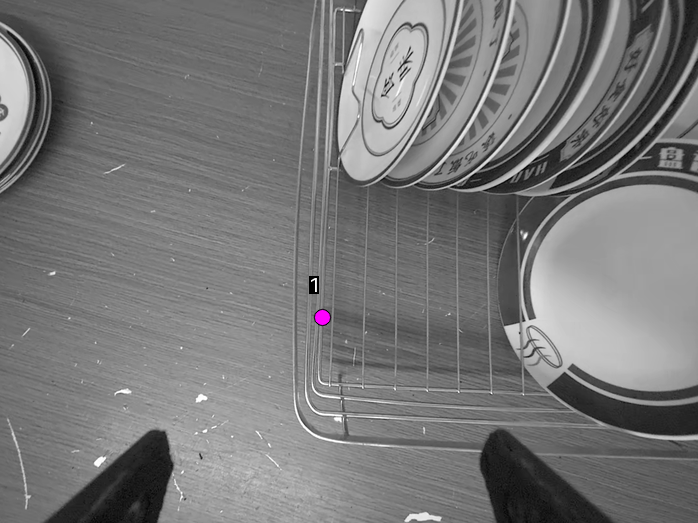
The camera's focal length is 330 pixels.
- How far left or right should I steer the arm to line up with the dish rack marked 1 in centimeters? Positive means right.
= -0.4
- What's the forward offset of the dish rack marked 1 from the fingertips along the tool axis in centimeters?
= 20.8
